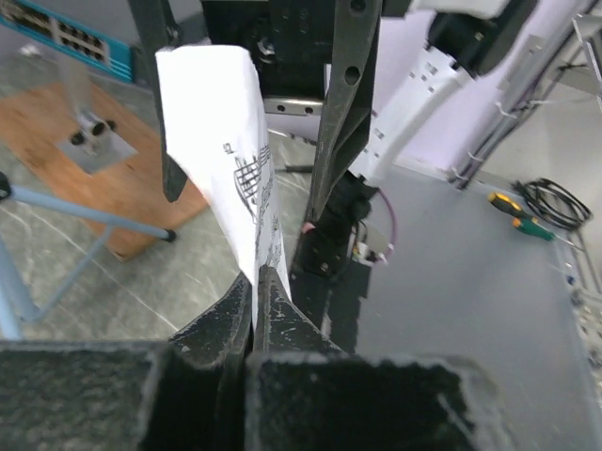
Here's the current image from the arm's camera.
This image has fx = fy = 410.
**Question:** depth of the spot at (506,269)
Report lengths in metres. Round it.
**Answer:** 0.78m

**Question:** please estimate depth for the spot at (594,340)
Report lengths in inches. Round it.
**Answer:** 28in

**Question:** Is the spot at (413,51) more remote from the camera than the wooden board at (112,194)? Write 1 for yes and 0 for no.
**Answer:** 1

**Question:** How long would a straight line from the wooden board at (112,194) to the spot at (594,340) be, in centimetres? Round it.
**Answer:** 85cm

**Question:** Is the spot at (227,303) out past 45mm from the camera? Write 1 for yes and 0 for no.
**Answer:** 1

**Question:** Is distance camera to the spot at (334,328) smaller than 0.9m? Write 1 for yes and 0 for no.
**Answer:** 1

